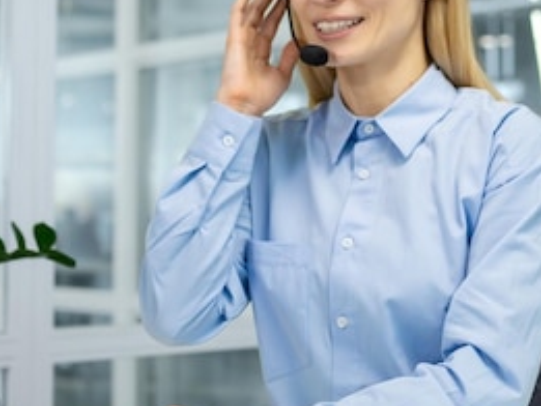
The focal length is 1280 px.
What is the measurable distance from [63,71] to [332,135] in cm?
135

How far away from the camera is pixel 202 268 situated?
5.47ft

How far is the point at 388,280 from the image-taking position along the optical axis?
161cm

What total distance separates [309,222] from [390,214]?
0.13 m

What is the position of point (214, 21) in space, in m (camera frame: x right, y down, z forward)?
(-0.15, -0.48, 3.39)

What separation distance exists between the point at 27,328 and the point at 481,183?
147cm

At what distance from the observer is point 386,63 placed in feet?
5.65

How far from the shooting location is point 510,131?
5.34ft

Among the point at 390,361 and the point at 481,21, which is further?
the point at 481,21

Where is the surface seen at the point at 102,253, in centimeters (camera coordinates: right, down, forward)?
(-40, 12, 309)

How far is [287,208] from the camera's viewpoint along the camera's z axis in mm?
1749

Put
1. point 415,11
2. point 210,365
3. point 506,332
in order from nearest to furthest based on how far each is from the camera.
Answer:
point 506,332 < point 415,11 < point 210,365

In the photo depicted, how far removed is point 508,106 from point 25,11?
1.45 meters

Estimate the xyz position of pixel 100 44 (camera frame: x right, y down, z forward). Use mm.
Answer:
(-410, -383, 3097)

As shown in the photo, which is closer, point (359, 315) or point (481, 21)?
point (359, 315)

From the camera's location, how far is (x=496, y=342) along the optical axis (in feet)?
4.68

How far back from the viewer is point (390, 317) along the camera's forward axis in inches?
63.1

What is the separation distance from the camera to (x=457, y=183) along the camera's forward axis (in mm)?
1620

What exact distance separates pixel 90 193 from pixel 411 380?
1.78 meters

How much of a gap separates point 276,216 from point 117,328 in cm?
134

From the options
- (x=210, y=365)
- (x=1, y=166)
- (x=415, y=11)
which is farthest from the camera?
(x=210, y=365)

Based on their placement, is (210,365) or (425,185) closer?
(425,185)

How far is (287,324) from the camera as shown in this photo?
1713 mm
